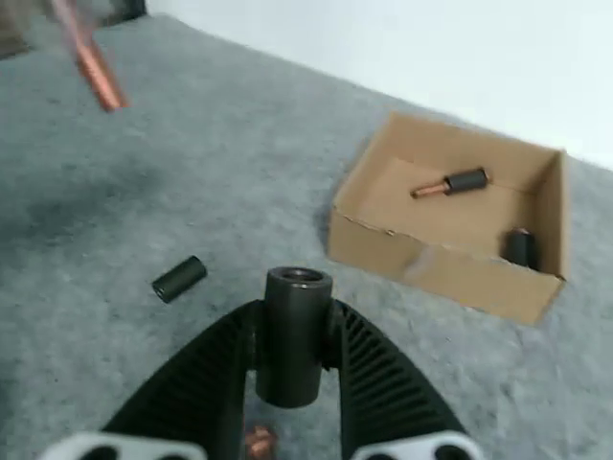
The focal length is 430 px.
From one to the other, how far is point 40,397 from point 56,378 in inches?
0.50

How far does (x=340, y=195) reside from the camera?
11.82 inches

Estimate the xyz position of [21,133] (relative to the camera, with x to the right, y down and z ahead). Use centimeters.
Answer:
(-29.9, -9.8, 43.7)

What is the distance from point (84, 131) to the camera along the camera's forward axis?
442mm

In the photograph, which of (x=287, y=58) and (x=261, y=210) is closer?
(x=261, y=210)

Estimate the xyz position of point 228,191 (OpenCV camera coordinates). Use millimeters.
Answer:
(-79, -35, 380)

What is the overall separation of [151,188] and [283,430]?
24.2 centimetres

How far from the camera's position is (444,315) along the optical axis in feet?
0.957

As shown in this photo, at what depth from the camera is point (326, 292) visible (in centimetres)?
11.8

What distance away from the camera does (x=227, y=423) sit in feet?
0.272

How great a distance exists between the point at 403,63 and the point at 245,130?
197mm

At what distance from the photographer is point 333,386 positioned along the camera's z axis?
0.832 feet

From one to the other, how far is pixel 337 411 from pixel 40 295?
0.214 meters

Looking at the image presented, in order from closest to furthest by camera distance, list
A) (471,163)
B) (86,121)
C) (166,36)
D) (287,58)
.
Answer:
1. (471,163)
2. (86,121)
3. (287,58)
4. (166,36)

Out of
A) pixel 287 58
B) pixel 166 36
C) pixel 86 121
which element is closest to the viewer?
pixel 86 121

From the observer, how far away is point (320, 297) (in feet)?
0.381

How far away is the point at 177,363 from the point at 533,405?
230 mm

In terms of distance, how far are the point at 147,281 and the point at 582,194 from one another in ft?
1.234

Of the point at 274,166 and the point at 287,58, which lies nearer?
the point at 274,166

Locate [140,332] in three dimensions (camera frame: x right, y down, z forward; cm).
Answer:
(-11.3, 6.5, 27.7)

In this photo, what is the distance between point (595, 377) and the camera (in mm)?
262

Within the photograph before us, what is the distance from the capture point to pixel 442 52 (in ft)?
1.505

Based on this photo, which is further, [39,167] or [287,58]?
[287,58]
